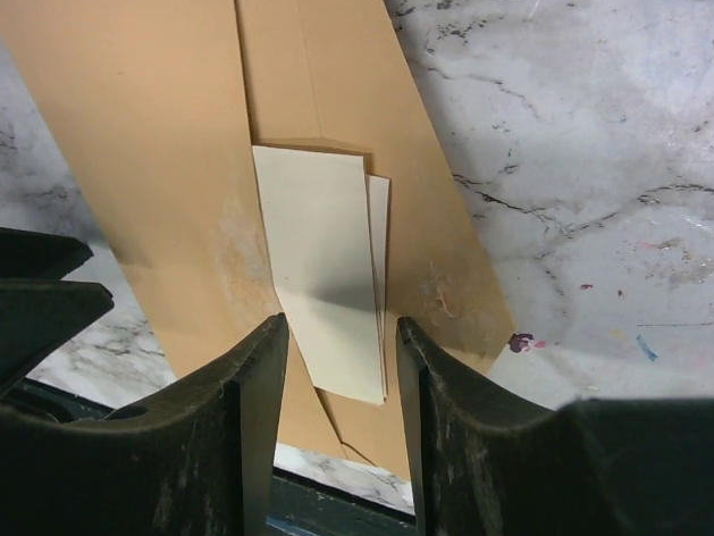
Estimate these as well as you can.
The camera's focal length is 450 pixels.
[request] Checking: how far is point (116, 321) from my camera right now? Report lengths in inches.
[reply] 9.4 in.
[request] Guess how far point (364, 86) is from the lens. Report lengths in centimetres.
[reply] 11.6 cm.
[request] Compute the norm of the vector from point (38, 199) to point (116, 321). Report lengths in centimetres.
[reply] 7.3 cm.
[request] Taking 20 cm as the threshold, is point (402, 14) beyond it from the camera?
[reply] Nope.
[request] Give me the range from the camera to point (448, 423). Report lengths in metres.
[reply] 0.064 m.
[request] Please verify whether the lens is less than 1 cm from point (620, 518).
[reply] Nope.
